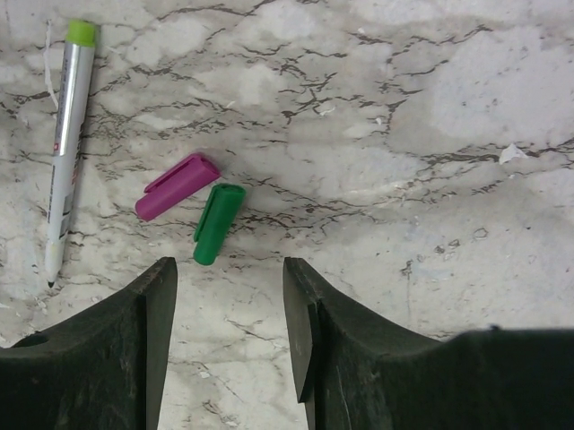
<question>is the robot hand on the right or left of the magenta cap at (194, 174) in this shot?
a) right
b) left</question>
<answer>a</answer>
<question>i want the magenta cap at (194, 174) where the green pen cap at (228, 194) is. how far left/right, up/down and forward/back in camera terms?</question>
<answer>Right: 0.014m, down: 0.009m, forward: 0.004m</answer>
